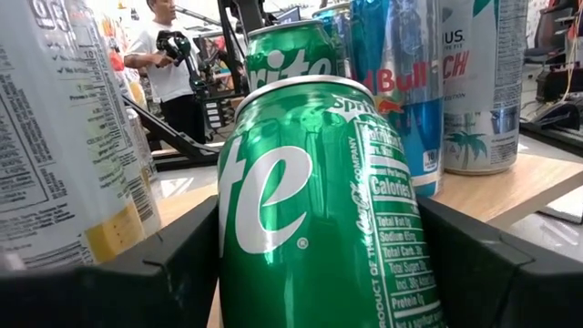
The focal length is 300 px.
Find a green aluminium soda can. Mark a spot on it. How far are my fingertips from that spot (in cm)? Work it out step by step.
Where the fingertips would meet: at (319, 214), depth ≈ 10.9 cm
Green aluminium soda can: at (326, 265), depth ≈ 6.7 cm
Ahead = object depth - fingertip depth = 6.7 - 10.9 = -4.2 cm
Right of the fingertips ≈ -0.2 cm
Down from the fingertips ≈ 0.5 cm
Straight-line distance = √(ahead² + right² + down²) = √((-4.2)² + (-0.2)² + 0.5²) = 4.2 cm
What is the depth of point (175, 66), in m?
1.800
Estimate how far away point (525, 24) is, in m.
0.188
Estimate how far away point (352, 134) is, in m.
0.082
